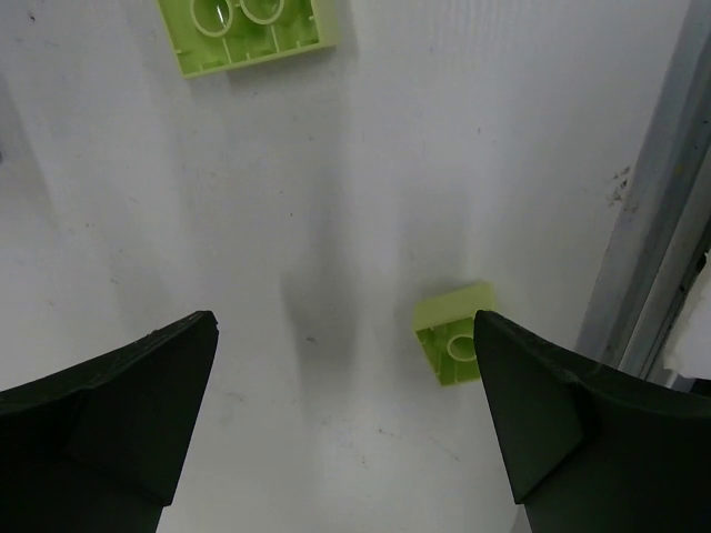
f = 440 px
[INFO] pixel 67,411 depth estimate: 3.0 inches
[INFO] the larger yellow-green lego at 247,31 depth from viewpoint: 5.1 inches
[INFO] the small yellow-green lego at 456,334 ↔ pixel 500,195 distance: 2.2 inches
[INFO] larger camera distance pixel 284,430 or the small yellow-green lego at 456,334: pixel 284,430
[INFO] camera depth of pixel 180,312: 8.3 inches
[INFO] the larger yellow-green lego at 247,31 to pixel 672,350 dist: 7.7 inches
